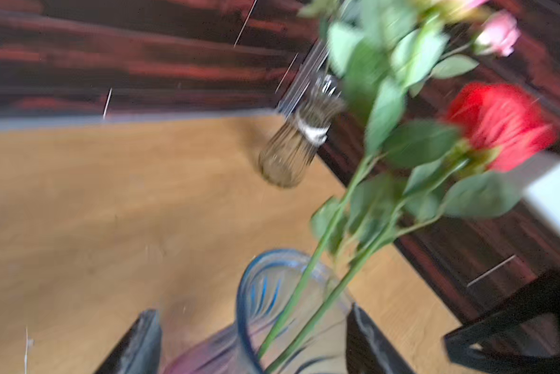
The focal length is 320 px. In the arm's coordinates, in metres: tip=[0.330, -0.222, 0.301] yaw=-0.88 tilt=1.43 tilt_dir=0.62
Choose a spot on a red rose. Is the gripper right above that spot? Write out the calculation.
Red rose: at (495, 112)
Going straight down, the gripper lands: below the image
Offset right in the image ≈ 0.166 m
Offset up in the image ≈ 0.146 m
Image right, in the arm's axes = (cos(yaw), sin(yaw)) = (cos(-0.88), sin(-0.88)) = (0.637, -0.771)
Image up, in the arm's axes = (-sin(yaw), cos(yaw)) = (0.771, 0.637)
Move = offset right * image right + offset up * image up = 0.166 * (0.637, -0.771) + 0.146 * (0.771, 0.637) = (0.218, -0.035) m
Goal = tip + move = (0.330, -0.222) + (0.218, -0.035) = (0.548, -0.257) m
Distance to move = sqrt(0.218^2 + (-0.035)^2) = 0.221 m
Lined up (within 0.02 m)? 0.221 >= 0.02, so no
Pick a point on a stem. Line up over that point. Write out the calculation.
Stem: at (365, 166)
Going straight down, the gripper lands: below the image
Offset right in the image ≈ 0.102 m
Offset up in the image ≈ 0.131 m
Image right, in the arm's axes = (cos(yaw), sin(yaw)) = (cos(-0.88), sin(-0.88)) = (0.637, -0.771)
Image up, in the arm's axes = (-sin(yaw), cos(yaw)) = (0.771, 0.637)
Move = offset right * image right + offset up * image up = 0.102 * (0.637, -0.771) + 0.131 * (0.771, 0.637) = (0.166, 0.005) m
Goal = tip + move = (0.330, -0.222) + (0.166, 0.005) = (0.496, -0.217) m
Distance to move = sqrt(0.166^2 + 0.005^2) = 0.166 m
Lined up before the move (within 0.02 m)? 0.166 >= 0.02, so no
